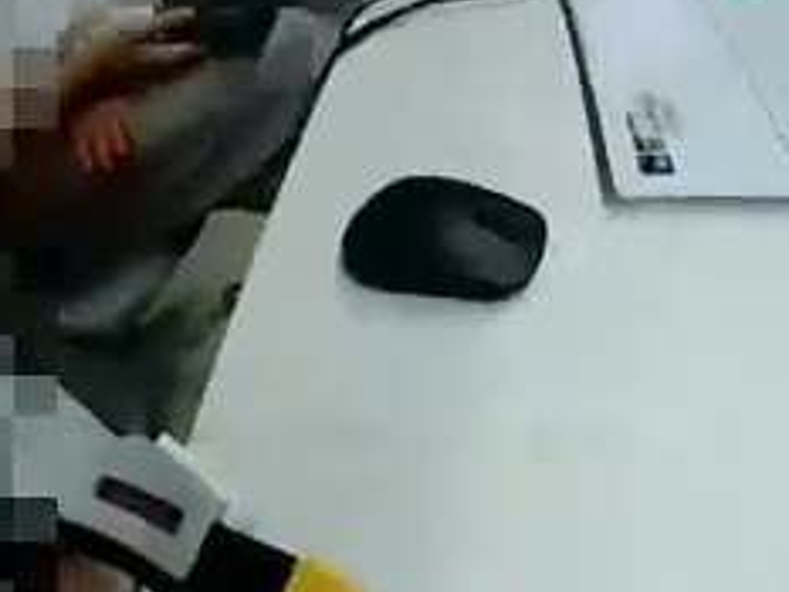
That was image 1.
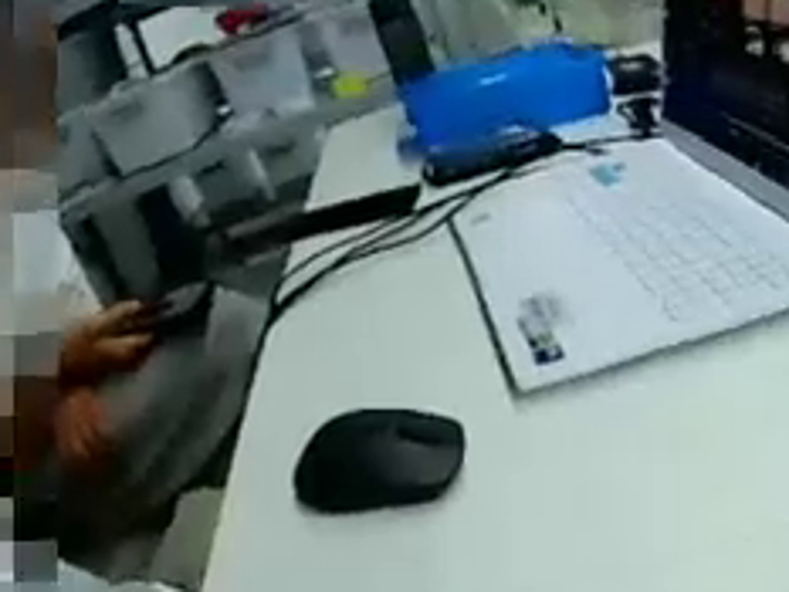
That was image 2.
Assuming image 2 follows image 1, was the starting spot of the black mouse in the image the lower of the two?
no
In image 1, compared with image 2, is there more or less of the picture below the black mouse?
more
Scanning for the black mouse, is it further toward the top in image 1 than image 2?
yes
